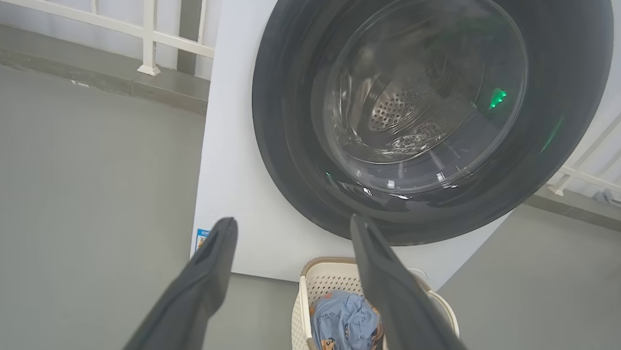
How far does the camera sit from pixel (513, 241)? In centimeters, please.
112.9
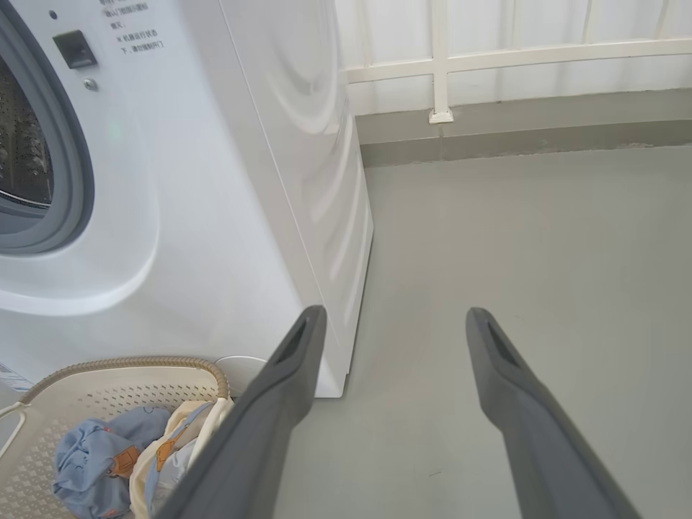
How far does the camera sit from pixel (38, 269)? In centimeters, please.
42.3
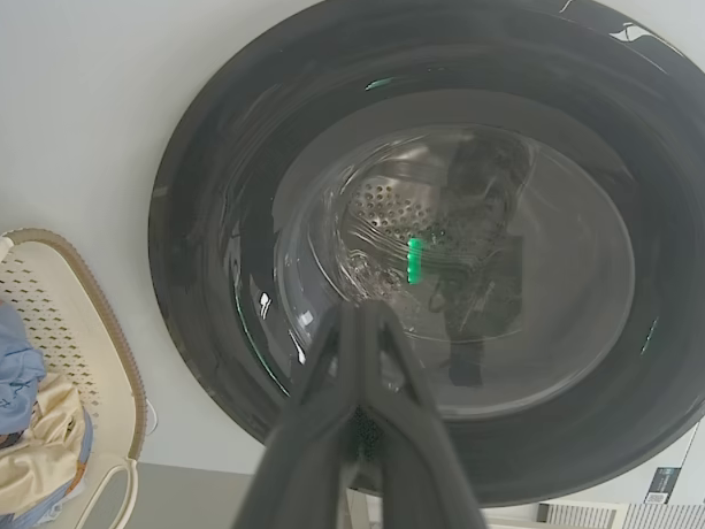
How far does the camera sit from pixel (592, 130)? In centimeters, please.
35.9
